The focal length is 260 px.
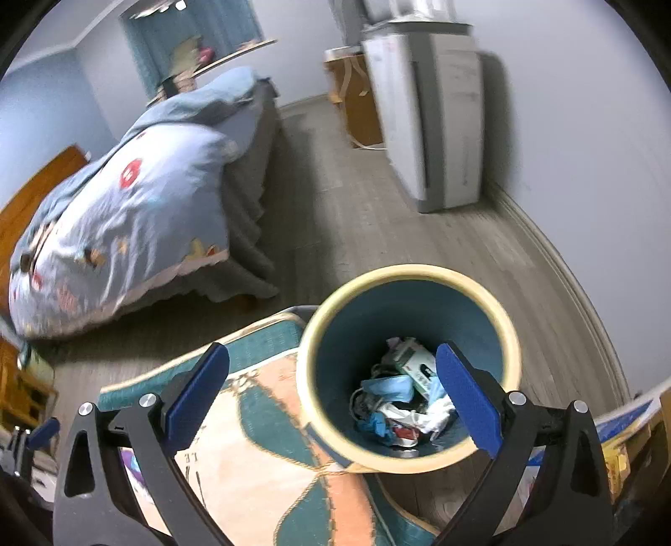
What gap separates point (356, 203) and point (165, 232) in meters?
0.670

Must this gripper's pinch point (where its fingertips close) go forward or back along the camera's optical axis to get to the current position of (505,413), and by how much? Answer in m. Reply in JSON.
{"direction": "back", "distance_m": 0.070}

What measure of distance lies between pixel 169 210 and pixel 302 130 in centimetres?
161.6

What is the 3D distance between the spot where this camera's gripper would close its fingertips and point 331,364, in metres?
0.229

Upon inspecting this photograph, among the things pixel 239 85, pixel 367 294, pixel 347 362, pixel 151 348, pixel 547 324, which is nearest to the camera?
pixel 367 294

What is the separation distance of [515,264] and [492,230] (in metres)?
0.143

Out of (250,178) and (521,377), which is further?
(250,178)

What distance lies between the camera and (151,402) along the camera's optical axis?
0.061 metres

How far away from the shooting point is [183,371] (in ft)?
1.155

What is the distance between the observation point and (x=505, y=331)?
0.800ft

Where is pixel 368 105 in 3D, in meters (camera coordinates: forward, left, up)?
(1.028, -0.175, 0.809)

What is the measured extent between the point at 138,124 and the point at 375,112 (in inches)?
40.06

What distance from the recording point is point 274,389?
0.994ft

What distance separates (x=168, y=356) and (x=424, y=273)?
2.545ft

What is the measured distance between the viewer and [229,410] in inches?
11.73

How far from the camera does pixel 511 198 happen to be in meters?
0.629

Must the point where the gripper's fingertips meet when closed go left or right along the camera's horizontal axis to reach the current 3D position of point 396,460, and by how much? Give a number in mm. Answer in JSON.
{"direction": "right", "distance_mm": 60}

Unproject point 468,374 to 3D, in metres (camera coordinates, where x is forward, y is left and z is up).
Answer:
(0.081, -0.051, -0.037)

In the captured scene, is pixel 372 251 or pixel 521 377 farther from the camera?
pixel 372 251

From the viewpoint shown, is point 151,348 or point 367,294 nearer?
point 367,294

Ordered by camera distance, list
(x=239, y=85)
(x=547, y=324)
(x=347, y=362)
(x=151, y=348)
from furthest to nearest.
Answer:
(x=239, y=85) > (x=151, y=348) > (x=547, y=324) > (x=347, y=362)

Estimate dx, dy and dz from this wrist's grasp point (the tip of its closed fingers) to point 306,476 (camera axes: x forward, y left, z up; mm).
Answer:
(94, 29, -188)

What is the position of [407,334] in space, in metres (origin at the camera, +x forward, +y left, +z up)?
(0.439, -0.134, -0.105)

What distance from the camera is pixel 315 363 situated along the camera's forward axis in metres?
0.294

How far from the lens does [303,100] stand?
236.3 centimetres

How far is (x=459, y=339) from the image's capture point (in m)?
0.364

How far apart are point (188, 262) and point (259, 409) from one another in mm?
288
